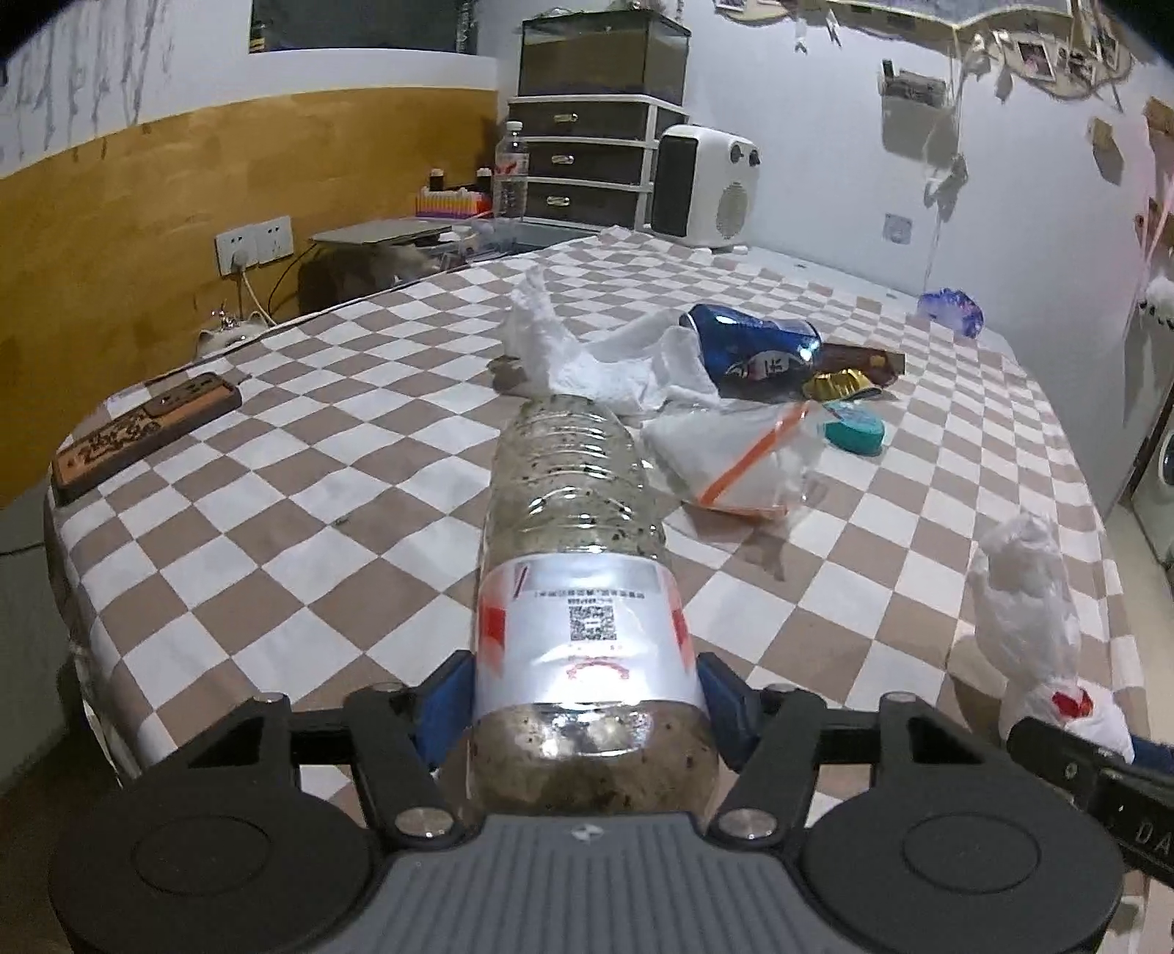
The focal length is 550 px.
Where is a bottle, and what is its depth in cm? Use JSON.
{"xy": [588, 707], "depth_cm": 11.2}
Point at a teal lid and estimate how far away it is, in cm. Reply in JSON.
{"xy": [858, 432], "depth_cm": 33.4}
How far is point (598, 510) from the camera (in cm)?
15.7
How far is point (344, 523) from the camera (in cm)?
25.0
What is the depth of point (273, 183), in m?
0.782
